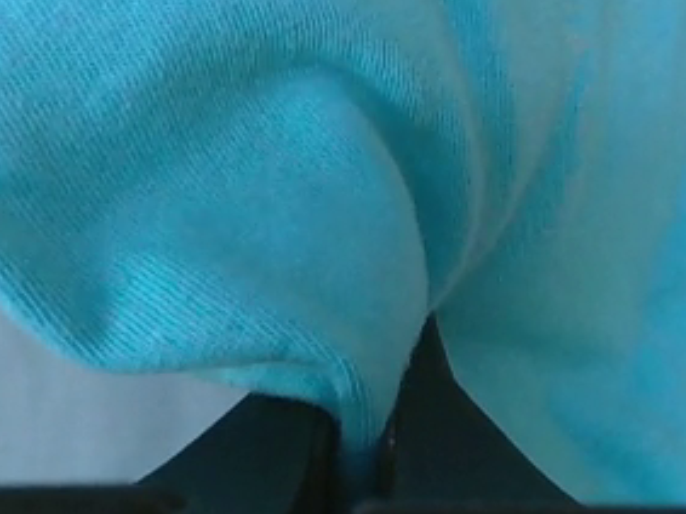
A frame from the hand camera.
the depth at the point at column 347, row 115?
4.4 in
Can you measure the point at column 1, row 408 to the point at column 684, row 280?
10.4 in
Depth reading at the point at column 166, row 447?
12.3 in
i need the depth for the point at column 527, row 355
6.5 in
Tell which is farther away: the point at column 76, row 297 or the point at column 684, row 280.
the point at column 684, row 280
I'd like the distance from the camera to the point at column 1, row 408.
14.2 in
